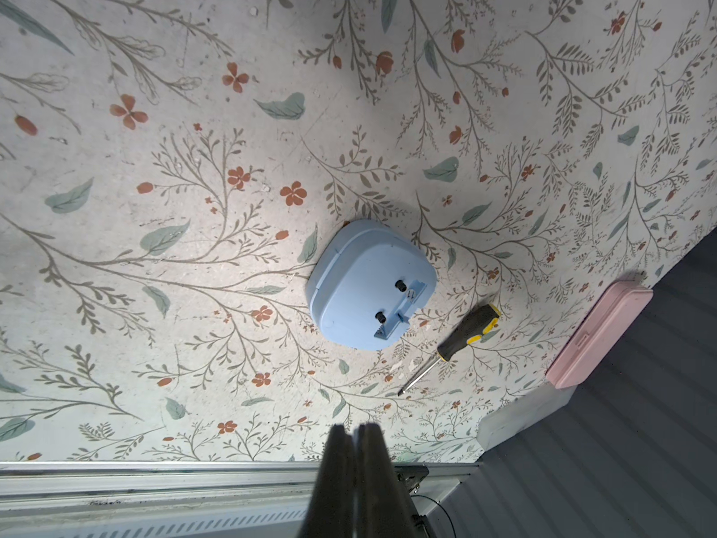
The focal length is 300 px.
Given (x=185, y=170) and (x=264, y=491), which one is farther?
(x=264, y=491)

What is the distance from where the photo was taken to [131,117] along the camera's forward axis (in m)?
0.146

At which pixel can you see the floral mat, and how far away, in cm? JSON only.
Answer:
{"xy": [154, 233], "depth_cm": 17.7}

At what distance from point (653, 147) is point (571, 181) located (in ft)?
0.385

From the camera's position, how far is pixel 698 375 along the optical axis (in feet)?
1.671

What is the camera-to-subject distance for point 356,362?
1.038 ft

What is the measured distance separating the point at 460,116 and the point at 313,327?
0.196 metres

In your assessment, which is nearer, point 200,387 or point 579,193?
point 200,387

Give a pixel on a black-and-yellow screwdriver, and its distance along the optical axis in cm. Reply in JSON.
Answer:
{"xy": [456, 342], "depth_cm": 35.3}

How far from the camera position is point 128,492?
27.6 centimetres

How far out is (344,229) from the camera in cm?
22.2

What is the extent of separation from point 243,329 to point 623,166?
415 mm

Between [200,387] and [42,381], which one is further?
[200,387]

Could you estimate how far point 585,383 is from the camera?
607 mm

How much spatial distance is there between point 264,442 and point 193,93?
0.311 meters

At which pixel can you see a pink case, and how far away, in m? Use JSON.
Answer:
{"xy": [598, 336], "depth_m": 0.485}

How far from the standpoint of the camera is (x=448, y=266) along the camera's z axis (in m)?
0.300

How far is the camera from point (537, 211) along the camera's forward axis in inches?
12.26

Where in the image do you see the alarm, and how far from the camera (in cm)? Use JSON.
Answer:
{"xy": [371, 284], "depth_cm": 21.6}

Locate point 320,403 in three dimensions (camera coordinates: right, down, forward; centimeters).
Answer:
(-4.2, 13.8, 32.8)

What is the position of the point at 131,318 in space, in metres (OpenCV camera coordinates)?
(-0.151, 0.031, 0.196)
